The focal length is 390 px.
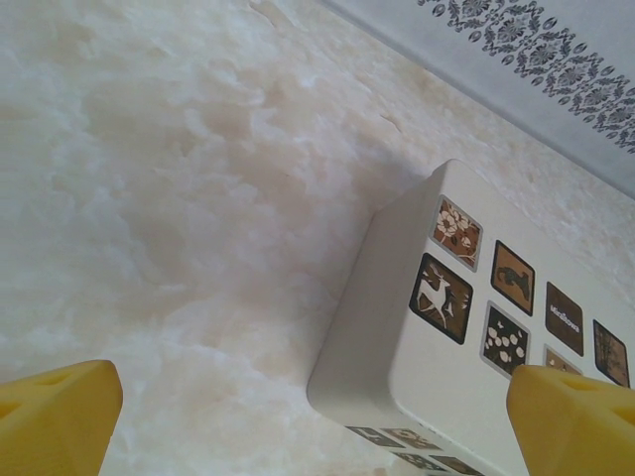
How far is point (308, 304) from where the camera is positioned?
267 mm

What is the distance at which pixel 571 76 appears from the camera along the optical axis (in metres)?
0.509

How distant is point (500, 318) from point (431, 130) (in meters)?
0.256

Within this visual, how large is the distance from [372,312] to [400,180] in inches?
6.92

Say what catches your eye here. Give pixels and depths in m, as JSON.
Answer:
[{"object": "cream box", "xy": [427, 377], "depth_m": 0.187}]

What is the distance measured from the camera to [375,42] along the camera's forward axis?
432 mm

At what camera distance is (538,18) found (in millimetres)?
448

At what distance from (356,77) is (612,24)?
320mm

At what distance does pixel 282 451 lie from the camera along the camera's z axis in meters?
0.223

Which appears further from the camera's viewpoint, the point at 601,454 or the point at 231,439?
the point at 231,439

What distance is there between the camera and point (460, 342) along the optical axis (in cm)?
20.6

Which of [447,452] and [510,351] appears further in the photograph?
[510,351]

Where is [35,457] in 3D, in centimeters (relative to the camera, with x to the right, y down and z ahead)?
(-4.8, 3.8, 6.7)

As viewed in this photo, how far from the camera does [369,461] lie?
246 mm

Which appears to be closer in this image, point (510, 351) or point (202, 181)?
point (510, 351)

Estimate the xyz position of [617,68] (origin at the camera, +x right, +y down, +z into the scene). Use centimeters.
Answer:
(39.4, -22.1, 49.6)

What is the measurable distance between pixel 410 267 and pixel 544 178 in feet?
1.312

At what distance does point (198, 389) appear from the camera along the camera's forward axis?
0.701ft
